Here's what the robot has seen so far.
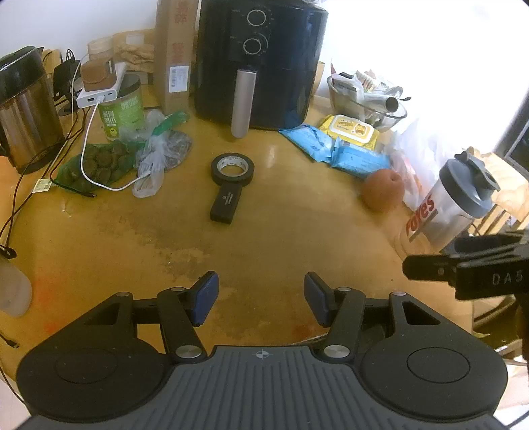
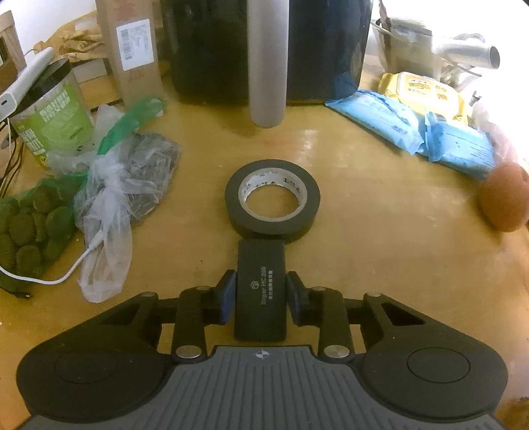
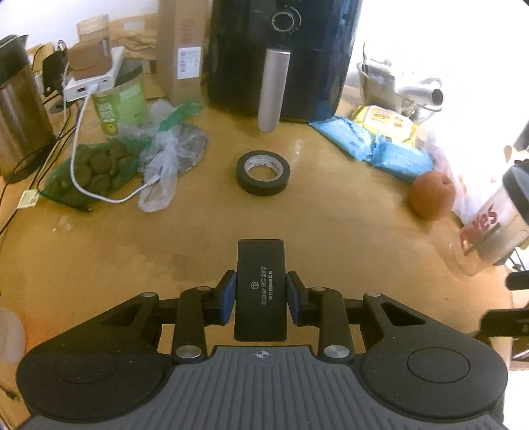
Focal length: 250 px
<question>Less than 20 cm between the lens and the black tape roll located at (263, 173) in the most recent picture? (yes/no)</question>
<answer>No.</answer>
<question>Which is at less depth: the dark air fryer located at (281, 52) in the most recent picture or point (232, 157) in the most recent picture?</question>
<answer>dark air fryer located at (281, 52) in the most recent picture</answer>
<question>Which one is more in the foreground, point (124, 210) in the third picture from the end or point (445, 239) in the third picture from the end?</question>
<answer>point (445, 239) in the third picture from the end</answer>
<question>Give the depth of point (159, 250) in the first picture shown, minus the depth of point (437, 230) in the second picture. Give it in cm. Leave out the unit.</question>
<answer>12</answer>
